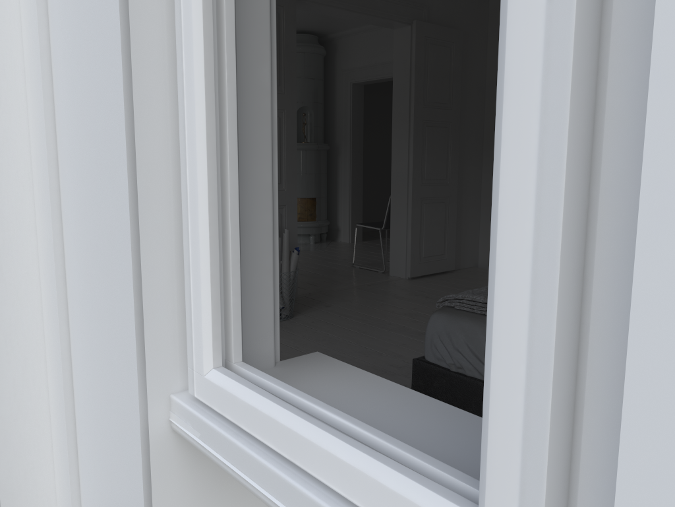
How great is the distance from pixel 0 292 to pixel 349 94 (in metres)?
6.63

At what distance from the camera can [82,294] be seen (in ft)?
4.80

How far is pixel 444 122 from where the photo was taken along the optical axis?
18.3 ft

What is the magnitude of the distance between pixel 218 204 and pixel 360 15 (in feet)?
15.3

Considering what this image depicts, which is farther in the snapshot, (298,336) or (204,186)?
(298,336)

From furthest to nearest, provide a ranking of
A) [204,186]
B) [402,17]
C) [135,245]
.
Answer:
[402,17]
[135,245]
[204,186]

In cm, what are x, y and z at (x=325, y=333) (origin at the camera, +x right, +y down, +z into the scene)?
(-8, 53, 382)

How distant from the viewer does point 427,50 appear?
5.33 metres

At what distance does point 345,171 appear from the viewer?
314 inches

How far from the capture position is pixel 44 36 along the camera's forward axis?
4.79 feet

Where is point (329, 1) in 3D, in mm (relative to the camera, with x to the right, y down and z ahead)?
(-60, -1971, 4620)

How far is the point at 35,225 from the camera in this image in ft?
5.40

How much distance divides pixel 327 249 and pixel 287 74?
3.33 meters

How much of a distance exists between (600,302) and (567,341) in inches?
1.2

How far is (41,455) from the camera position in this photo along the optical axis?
1731 mm

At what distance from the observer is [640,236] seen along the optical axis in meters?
0.27

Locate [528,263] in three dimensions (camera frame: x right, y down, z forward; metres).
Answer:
(0.11, 0.01, 0.33)

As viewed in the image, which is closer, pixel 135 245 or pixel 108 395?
pixel 135 245

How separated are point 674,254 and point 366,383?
0.54m

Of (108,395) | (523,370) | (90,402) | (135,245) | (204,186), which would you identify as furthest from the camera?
(90,402)

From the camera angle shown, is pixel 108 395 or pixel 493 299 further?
pixel 108 395

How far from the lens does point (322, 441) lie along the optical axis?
0.50 meters

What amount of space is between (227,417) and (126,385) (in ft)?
2.41
